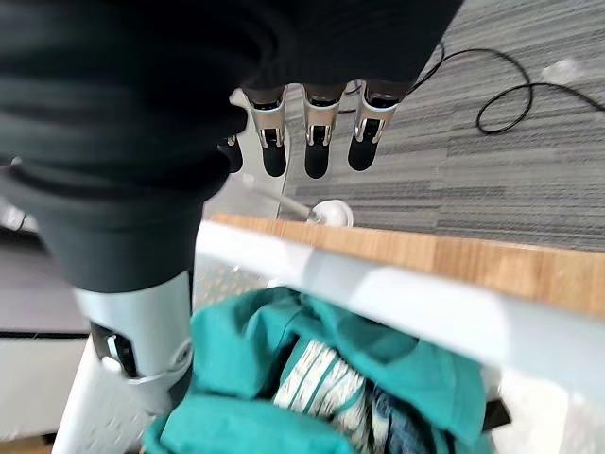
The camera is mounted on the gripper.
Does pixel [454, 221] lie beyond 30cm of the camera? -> yes
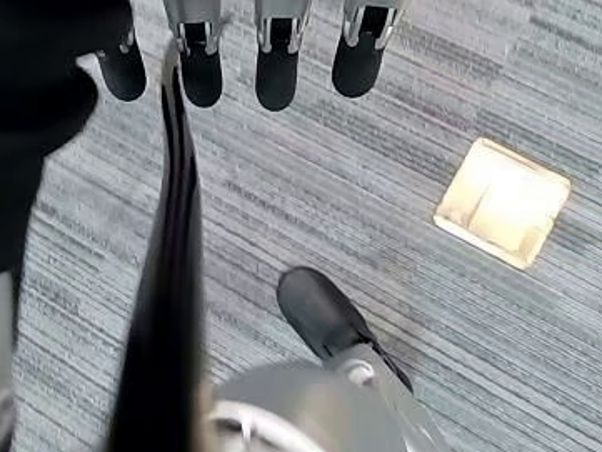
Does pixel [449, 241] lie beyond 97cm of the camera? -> no
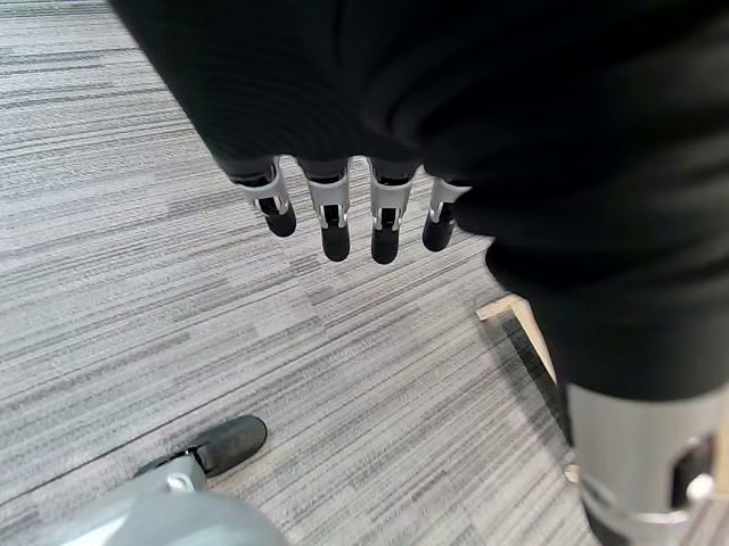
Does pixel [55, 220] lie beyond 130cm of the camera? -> no
